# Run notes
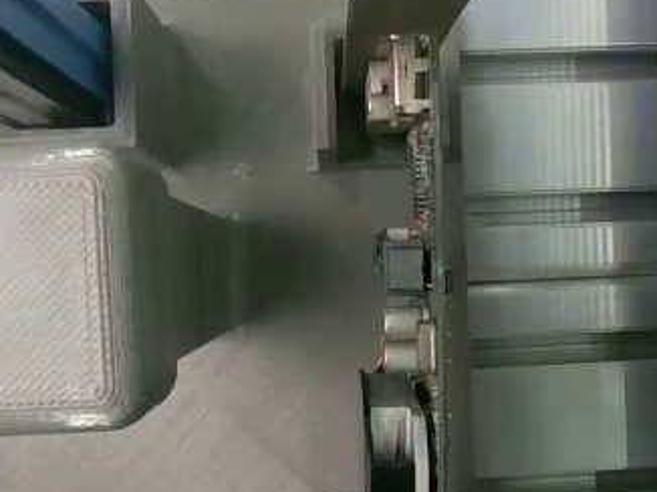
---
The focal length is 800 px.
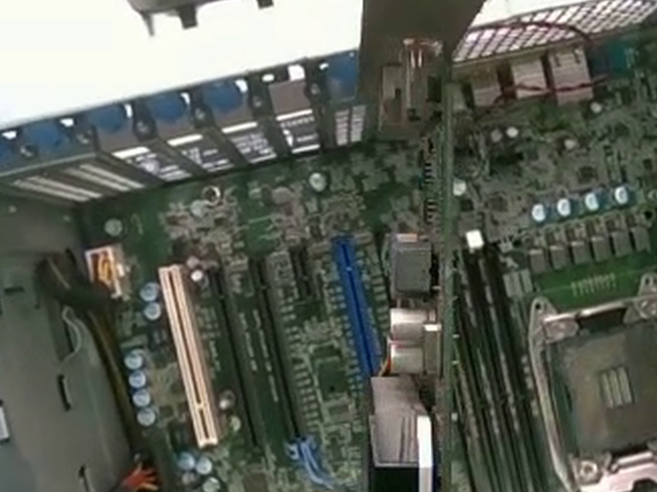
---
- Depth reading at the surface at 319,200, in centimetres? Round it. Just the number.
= 39
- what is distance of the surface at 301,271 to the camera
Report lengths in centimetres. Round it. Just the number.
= 38
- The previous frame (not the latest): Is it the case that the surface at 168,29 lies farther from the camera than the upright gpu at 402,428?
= Yes.
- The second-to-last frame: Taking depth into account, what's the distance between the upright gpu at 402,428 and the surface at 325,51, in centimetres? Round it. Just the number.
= 9
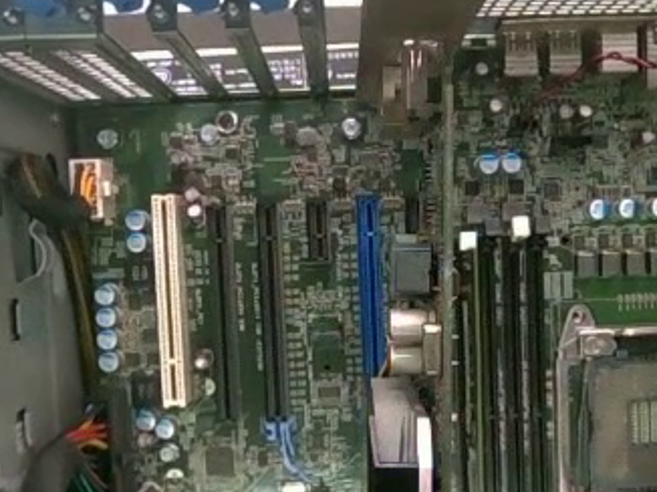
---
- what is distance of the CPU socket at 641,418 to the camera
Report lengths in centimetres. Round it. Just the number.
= 33
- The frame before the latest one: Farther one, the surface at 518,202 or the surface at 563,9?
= surface at 518,202
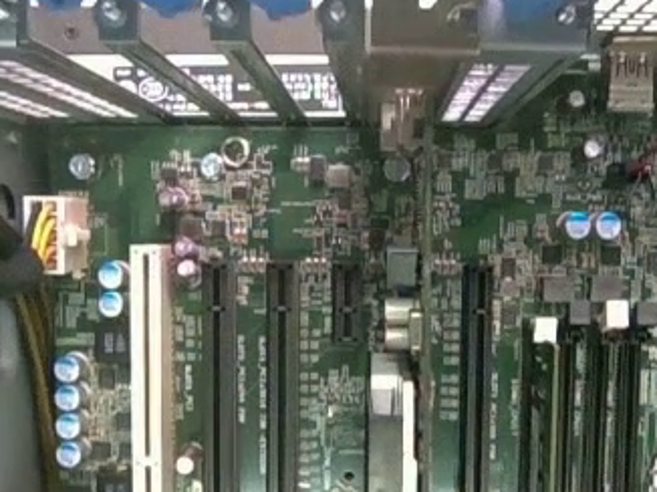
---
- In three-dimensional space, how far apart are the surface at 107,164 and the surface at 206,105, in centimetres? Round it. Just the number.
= 5
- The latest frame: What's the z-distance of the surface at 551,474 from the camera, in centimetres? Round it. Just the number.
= 25
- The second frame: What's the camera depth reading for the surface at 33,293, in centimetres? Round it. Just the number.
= 32
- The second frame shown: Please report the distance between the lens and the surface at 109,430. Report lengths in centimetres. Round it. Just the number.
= 37
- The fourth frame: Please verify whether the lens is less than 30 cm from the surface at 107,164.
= Yes.
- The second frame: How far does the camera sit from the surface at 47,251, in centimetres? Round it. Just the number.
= 34
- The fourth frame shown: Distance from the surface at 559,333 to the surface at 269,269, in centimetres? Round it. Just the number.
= 9
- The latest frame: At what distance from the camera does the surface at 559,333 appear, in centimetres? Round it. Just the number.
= 24
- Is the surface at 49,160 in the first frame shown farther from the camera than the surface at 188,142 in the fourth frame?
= No.
